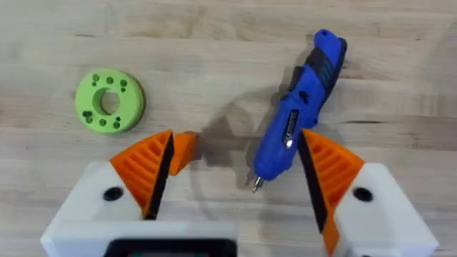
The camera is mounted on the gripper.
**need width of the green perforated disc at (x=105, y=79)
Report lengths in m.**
0.091

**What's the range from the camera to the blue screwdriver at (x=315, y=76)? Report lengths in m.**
0.321

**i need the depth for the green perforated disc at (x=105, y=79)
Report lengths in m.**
0.348

